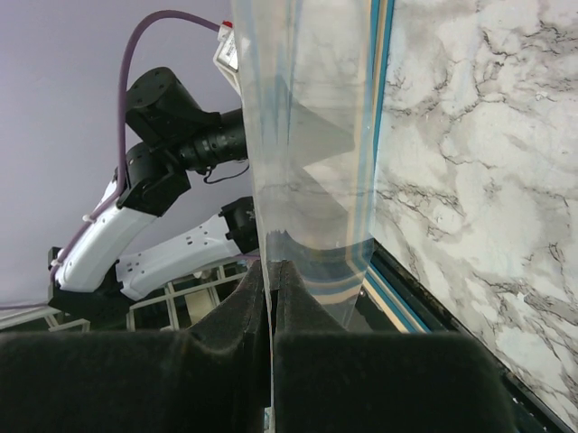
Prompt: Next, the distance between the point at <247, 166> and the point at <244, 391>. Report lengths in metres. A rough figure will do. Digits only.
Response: 0.84

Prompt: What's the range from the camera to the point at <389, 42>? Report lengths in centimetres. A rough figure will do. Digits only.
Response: 33

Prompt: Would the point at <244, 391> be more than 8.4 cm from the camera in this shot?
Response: no

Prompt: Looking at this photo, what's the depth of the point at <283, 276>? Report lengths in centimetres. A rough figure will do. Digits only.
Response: 11

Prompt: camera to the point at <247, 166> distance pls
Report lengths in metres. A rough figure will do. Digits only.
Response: 0.87

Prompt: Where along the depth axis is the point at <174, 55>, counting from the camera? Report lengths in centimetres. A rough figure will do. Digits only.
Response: 69

